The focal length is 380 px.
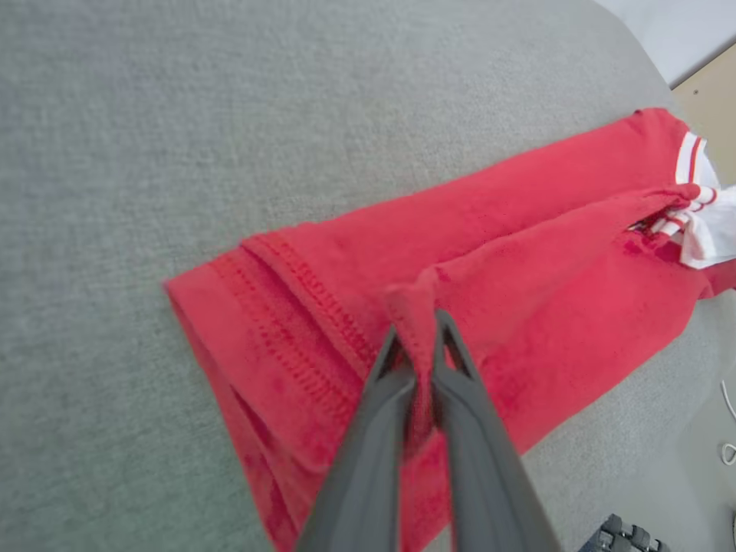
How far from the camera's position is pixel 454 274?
5.37 inches

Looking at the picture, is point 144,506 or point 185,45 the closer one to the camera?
point 144,506

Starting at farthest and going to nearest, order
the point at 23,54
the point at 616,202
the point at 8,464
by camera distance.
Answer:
the point at 616,202
the point at 23,54
the point at 8,464

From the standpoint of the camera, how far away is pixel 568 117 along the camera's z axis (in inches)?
9.79

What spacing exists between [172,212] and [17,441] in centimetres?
6.8

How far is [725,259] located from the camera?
237 mm

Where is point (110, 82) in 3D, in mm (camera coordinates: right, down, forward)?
(-85, -64, 130)

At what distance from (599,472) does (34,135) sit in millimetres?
251

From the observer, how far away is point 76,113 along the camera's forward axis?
0.401ft

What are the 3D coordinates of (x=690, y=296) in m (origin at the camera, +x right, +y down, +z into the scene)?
(0.229, 0.015, 0.244)

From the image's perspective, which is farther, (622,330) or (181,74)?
(622,330)

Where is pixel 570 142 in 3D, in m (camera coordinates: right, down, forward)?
(0.125, -0.083, 0.221)

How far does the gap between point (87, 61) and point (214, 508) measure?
14.5 centimetres

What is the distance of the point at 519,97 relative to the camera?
0.230 meters

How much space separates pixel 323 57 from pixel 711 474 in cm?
125.2

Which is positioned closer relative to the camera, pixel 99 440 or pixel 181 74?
pixel 99 440

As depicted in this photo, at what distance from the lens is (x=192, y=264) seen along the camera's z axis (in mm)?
120

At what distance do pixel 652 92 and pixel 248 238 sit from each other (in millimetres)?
466

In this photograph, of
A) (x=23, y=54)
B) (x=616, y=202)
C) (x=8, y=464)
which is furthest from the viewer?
(x=616, y=202)

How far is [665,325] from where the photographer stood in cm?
22.1

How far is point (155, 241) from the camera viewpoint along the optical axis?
118mm

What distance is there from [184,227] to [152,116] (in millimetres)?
42

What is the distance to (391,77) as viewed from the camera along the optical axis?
0.612ft
